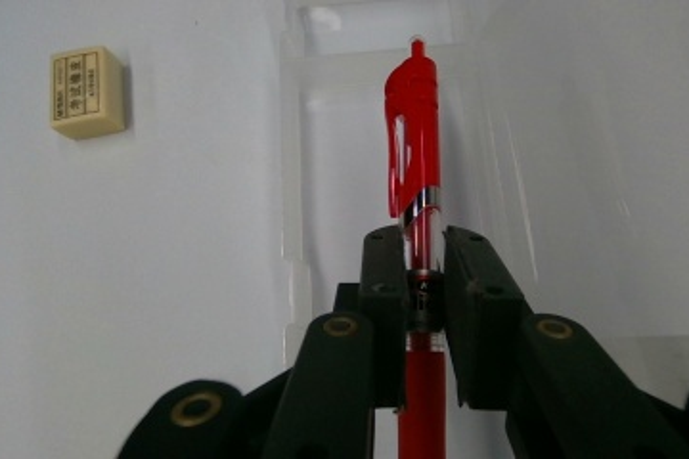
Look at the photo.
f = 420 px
If a crop mistakenly cut the small beige eraser at (87, 69) out of the photo, which half was kept, right or left?
right
After swapping the red pen at (410, 90) with the small beige eraser at (87, 69), is the red pen at (410, 90) on the right or left side of the small beige eraser at (87, 69), as seen by the camera?
left
Relative to the small beige eraser at (87, 69), does the red pen at (410, 90) belong to the background or the foreground of the shot?
the foreground
